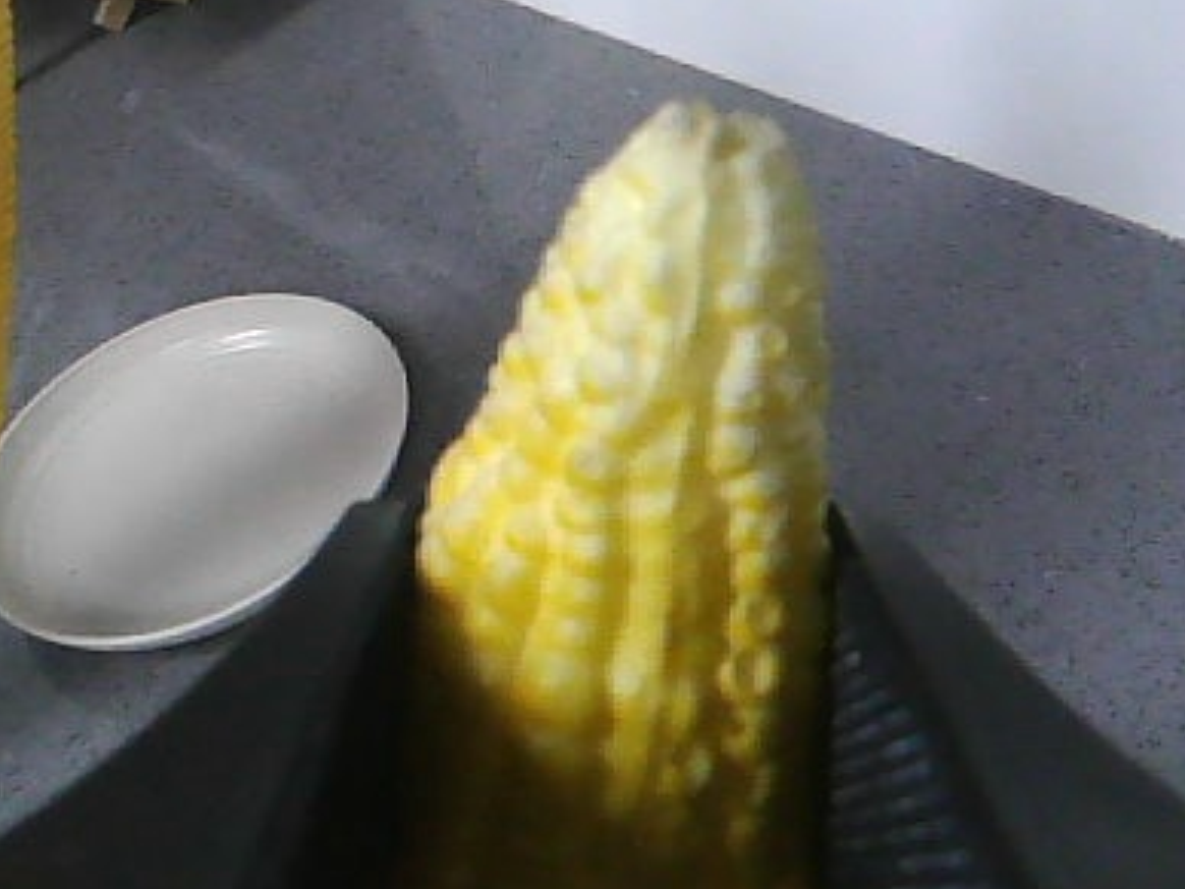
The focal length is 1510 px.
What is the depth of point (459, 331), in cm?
72.6
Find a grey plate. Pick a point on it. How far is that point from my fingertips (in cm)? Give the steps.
Where the fingertips would meet: at (624, 612), depth ≈ 12.0 cm
Grey plate: at (193, 459), depth ≈ 69.3 cm
Forward = object depth - fingertip depth = 69.3 - 12.0 = 57.3 cm
Right of the fingertips ≈ -19.7 cm
Down from the fingertips ≈ 7.3 cm
Distance = sqrt(forward^2 + right^2 + down^2) = sqrt(57.3^2 + (-19.7)^2 + 7.3^2) = 61.0 cm
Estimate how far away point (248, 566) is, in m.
0.640
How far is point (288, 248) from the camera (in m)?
0.807
